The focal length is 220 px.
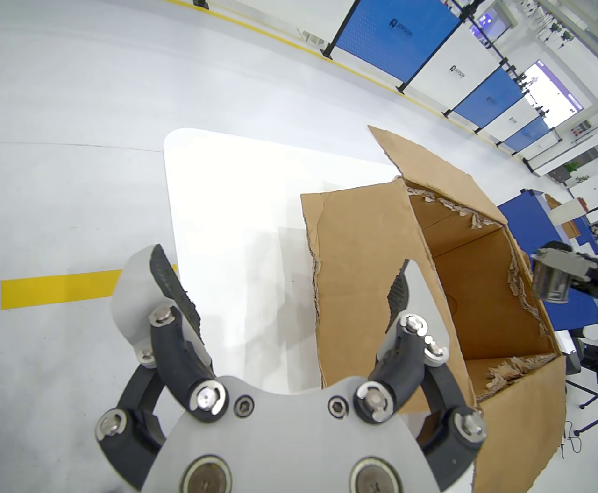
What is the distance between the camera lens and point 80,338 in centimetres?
67.4

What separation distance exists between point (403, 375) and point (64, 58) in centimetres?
190.7

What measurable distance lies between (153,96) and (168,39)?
673mm

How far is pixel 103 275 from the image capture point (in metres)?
0.774

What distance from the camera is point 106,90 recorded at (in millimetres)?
1081

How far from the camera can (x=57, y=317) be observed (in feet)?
2.190

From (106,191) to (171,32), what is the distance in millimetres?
1484

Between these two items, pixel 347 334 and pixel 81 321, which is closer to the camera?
pixel 347 334

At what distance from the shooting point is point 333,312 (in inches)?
8.72

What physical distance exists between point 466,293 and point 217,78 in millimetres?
1889

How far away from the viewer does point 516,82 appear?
353.1 cm

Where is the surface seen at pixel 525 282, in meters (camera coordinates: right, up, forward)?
(0.394, -0.052, 0.349)

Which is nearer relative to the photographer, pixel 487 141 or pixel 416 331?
pixel 416 331

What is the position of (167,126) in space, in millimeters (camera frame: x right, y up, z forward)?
(-660, 668, 1161)

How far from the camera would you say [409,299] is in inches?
3.78

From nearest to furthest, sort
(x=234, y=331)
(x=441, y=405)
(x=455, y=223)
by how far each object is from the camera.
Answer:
(x=441, y=405), (x=234, y=331), (x=455, y=223)

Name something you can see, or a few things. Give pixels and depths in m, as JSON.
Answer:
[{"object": "box", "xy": [369, 262], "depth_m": 0.224}]

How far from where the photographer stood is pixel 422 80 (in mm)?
3223
